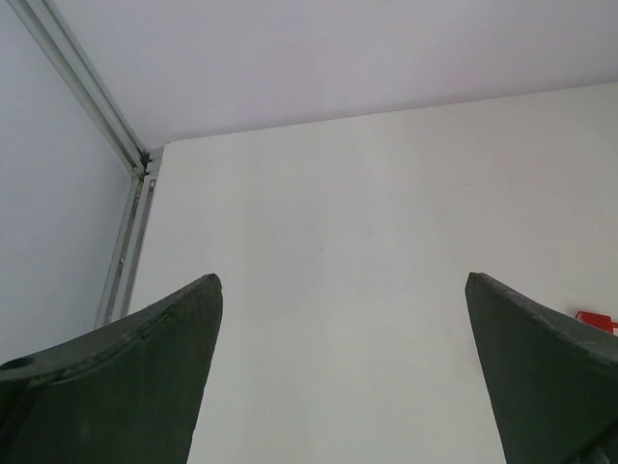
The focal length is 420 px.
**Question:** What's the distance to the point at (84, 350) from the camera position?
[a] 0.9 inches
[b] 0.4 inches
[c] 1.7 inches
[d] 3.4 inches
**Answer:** d

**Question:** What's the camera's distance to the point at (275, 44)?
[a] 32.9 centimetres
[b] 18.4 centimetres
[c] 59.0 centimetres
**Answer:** c

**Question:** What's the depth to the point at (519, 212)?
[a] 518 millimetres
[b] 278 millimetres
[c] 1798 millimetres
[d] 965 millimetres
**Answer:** a

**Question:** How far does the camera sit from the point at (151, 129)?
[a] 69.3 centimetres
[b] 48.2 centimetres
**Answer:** a

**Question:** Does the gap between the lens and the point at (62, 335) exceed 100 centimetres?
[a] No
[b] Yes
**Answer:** a

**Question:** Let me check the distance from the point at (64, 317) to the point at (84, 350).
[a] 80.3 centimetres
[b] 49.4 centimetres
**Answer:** b

